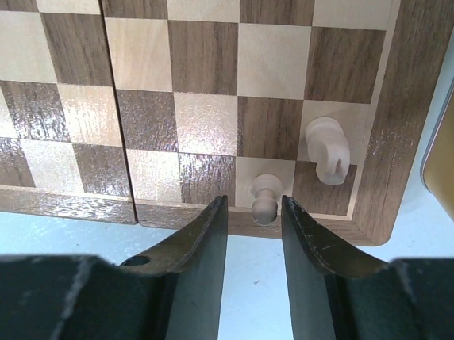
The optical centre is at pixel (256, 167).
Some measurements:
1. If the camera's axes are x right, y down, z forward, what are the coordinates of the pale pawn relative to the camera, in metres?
(0.004, 0.011, 0.151)
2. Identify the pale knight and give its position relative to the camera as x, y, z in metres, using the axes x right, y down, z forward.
(0.026, -0.006, 0.114)
